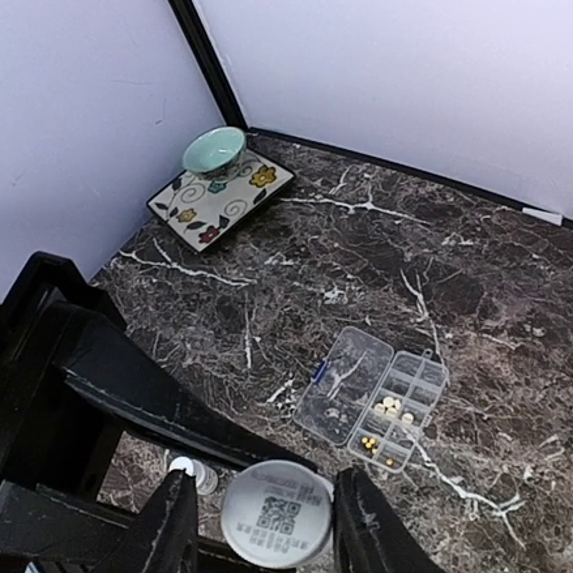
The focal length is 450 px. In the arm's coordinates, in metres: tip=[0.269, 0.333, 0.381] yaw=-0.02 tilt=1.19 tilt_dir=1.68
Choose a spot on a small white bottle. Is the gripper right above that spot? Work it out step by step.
Small white bottle: pixel (276, 512)
Where the gripper would land: (264, 489)
Gap right in the image ≈ 0.003 m
Gap up in the image ≈ -0.005 m
Image right, in the arm's axes = (cos(yaw), sin(yaw)) = (cos(-0.02), sin(-0.02)) = (1.000, -0.020)
Image up, in the arm's axes = (-sin(yaw), cos(yaw)) = (0.020, 1.000)
Move = gap right * image right + gap up * image up = 0.003 * (1.000, -0.020) + (-0.005) * (0.020, 1.000) = (0.003, -0.005) m
Target = tip + move = (0.269, 0.333) + (0.003, -0.005) = (0.272, 0.328) m
Length of the move = sqrt(0.003^2 + (-0.005)^2) = 0.006 m
Lined up (within 0.02 m)? 0.006 < 0.02, so yes
